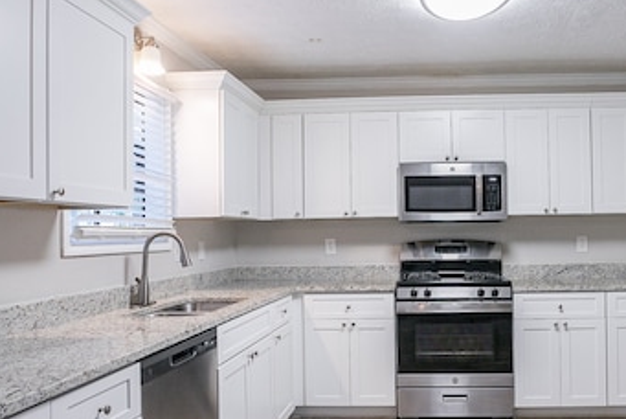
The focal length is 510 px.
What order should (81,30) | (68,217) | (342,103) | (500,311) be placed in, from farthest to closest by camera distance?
1. (342,103)
2. (500,311)
3. (68,217)
4. (81,30)

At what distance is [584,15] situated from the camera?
2661 millimetres

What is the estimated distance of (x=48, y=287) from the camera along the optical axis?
2.34 m

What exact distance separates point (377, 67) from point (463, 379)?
90.7 inches

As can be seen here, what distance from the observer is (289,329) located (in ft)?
11.3

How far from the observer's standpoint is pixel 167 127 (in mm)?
3338

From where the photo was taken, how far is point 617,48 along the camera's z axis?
10.3 ft

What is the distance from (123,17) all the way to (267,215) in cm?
190

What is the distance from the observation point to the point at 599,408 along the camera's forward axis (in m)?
3.08

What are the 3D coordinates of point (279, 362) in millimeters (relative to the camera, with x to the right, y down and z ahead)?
(-174, 947, 3224)

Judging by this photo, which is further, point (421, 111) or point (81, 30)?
point (421, 111)

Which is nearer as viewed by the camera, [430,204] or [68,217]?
[68,217]

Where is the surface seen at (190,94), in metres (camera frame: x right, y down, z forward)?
(-0.71, -0.70, 3.38)

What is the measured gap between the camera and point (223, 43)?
136 inches

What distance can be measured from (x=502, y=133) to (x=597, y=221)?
3.44 ft

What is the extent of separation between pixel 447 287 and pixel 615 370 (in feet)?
4.12

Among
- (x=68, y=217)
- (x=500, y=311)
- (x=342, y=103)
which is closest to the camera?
(x=68, y=217)

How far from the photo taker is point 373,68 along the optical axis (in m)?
3.83

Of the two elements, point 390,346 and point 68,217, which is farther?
point 390,346

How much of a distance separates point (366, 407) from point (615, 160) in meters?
2.49

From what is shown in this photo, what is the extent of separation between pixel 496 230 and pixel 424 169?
79cm

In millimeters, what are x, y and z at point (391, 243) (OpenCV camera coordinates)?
(648, 272, 4002)

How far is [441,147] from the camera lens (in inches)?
144
